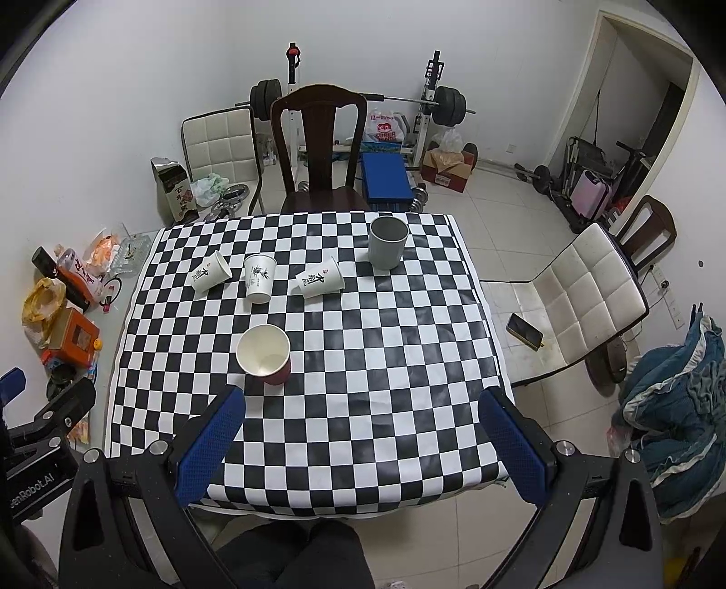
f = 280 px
estimated depth of the surface at (x=256, y=352) - 433 millimeters
the white padded chair seen at (x=586, y=295) z-depth - 789 millimeters
the grey cup seen at (x=387, y=243) camera distance - 572 millimeters
red paper cup pixel - (x=264, y=354)
the surface at (x=564, y=208) depth value - 2169 millimeters
